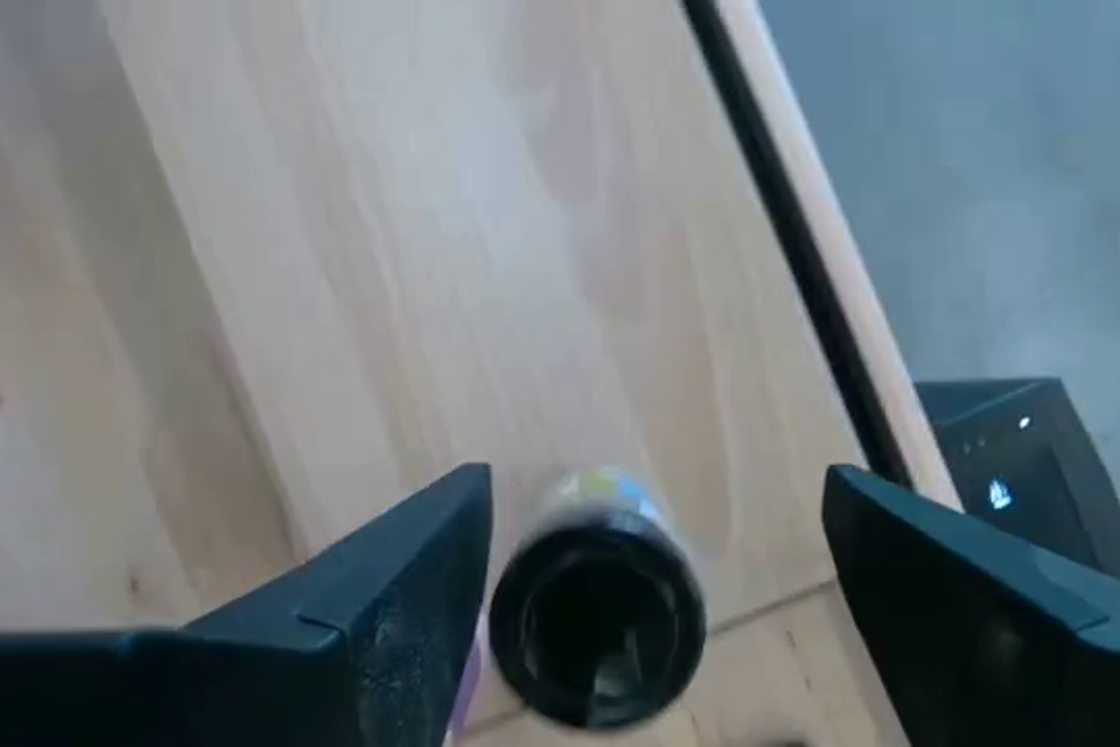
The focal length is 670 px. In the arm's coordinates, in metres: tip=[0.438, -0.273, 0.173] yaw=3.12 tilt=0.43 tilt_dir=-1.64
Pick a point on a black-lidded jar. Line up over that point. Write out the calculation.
Black-lidded jar: pixel (598, 611)
Where the gripper would land: (620, 454)
Offset right in the picture ≈ -0.010 m
Offset up in the picture ≈ -0.027 m
Picture right, in the arm's axes = (cos(yaw), sin(yaw)) = (cos(3.12), sin(3.12)) = (-1.000, 0.022)
Picture up, in the arm's axes = (-sin(yaw), cos(yaw)) = (-0.022, -1.000)
Move = offset right × picture right + offset up × picture up = -0.010 × (-1.000, 0.022) + (-0.027) × (-0.022, -1.000) = (0.011, 0.027) m
New position = tip + move = (0.438, -0.273) + (0.011, 0.027) = (0.449, -0.246) m
Distance to move = √(0.011² + 0.027²) = 0.029 m
Already lined up (within 0.02 m)? 0.029 ≥ 0.02, so no
